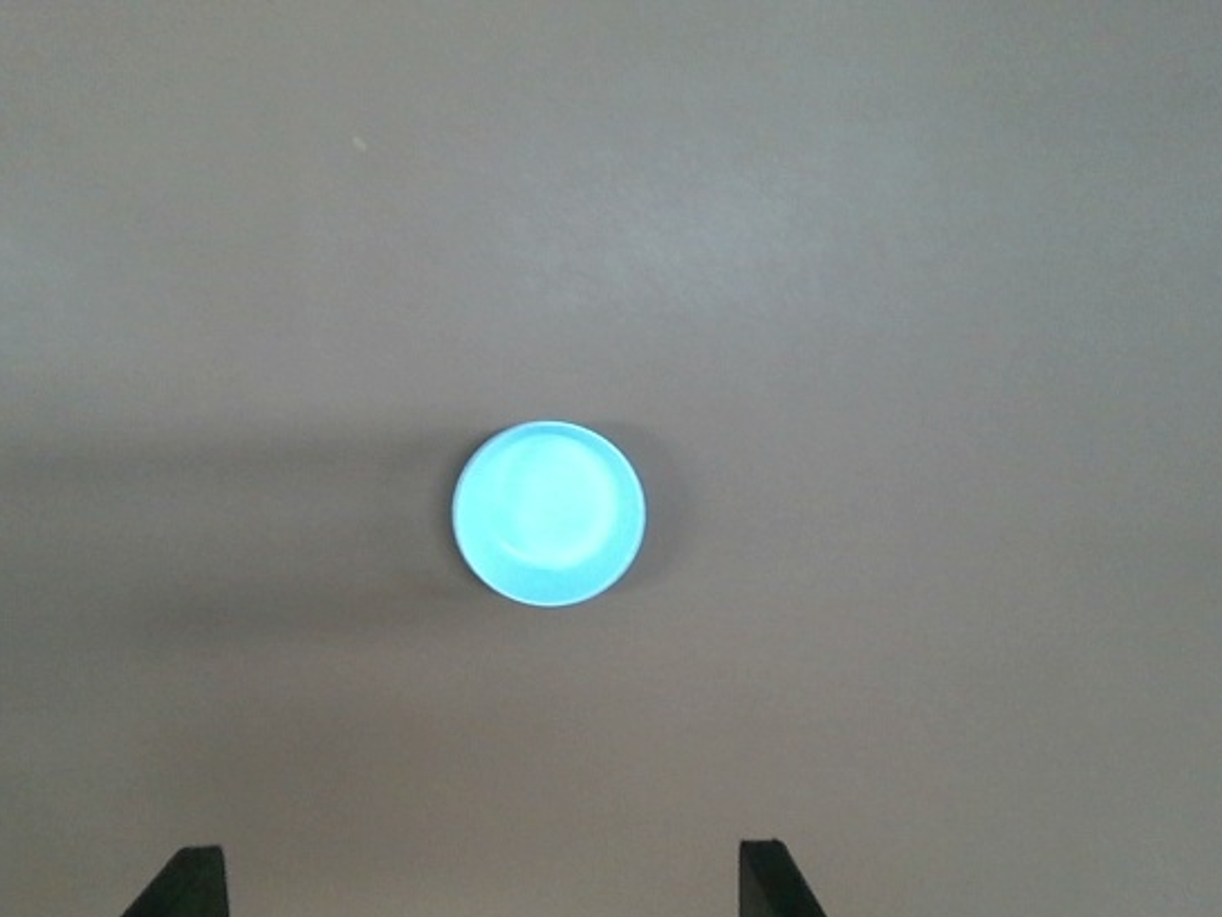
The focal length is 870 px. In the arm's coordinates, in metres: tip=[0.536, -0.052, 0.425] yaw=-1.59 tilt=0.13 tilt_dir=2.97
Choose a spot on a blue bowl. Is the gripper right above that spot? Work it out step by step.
Blue bowl: pixel (548, 510)
Spot straight below the gripper: (530, 476)
Gap right in the picture ≈ 0.011 m
Gap up in the picture ≈ -0.023 m
Picture right, in the arm's axes = (cos(yaw), sin(yaw)) = (cos(-1.59), sin(-1.59)) = (-0.019, -1.000)
Picture up, in the arm's axes = (-sin(yaw), cos(yaw)) = (1.000, -0.019)
Move = gap right × picture right + gap up × picture up = 0.011 × (-0.019, -1.000) + (-0.023) × (1.000, -0.019) = (-0.023, -0.011) m
Goal = tip + move = (0.536, -0.052) + (-0.023, -0.011) = (0.513, -0.063) m
Distance to move = √((-0.023)² + (-0.011)²) = 0.025 m
Lined up (within 0.02 m)? 0.025 ≥ 0.02, so no
